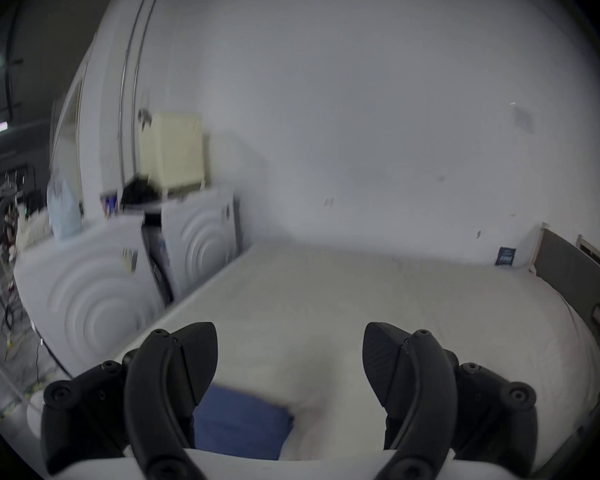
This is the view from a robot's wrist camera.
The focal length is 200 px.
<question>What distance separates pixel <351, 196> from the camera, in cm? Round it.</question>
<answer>110 cm</answer>
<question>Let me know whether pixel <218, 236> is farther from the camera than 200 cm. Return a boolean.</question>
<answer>false</answer>
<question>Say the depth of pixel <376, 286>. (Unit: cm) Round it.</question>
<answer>80 cm</answer>
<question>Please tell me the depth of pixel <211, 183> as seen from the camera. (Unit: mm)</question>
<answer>1348 mm</answer>
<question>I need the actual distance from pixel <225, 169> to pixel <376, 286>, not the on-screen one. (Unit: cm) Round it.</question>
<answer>120 cm</answer>
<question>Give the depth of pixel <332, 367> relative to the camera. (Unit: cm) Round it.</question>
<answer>45 cm</answer>
